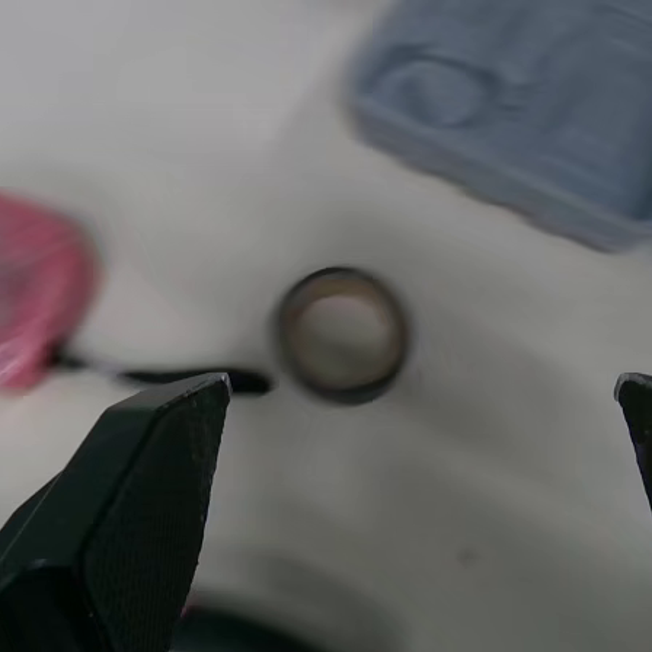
The real width of the roll is roughly 42 mm.
The roll appears at a camera distance of 173 mm.
